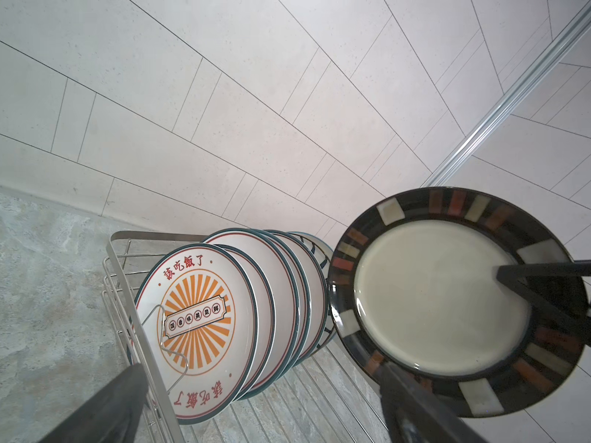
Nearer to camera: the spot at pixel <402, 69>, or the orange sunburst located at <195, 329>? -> The orange sunburst located at <195, 329>.
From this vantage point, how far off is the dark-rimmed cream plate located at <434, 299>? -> 31 centimetres.
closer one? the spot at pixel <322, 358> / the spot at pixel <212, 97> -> The spot at pixel <212, 97>.
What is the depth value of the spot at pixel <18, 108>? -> 33 centimetres.
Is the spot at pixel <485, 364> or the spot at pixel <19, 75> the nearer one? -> The spot at pixel <485, 364>.
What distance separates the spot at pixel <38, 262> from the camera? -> 30 centimetres.
